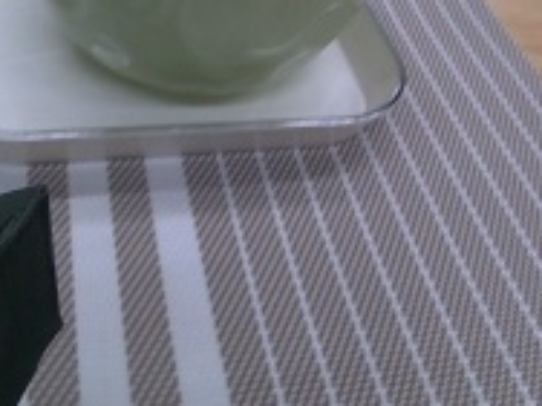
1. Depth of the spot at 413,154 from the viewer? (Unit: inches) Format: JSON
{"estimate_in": 8.3}
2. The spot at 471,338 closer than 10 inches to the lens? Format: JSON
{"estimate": true}
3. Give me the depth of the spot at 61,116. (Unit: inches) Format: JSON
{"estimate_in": 7.7}
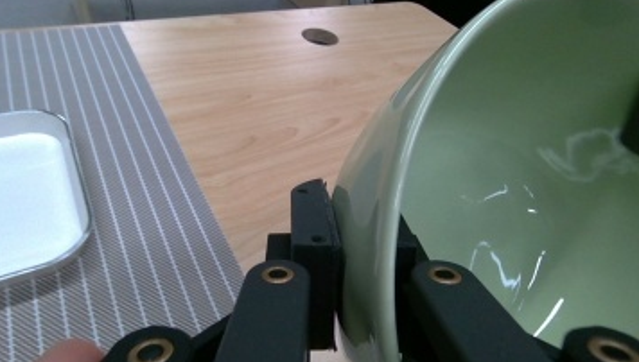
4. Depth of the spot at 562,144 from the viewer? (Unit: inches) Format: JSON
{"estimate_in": 6.5}
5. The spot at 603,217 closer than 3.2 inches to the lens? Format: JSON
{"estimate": false}
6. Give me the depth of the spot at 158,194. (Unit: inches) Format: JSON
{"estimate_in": 11.0}
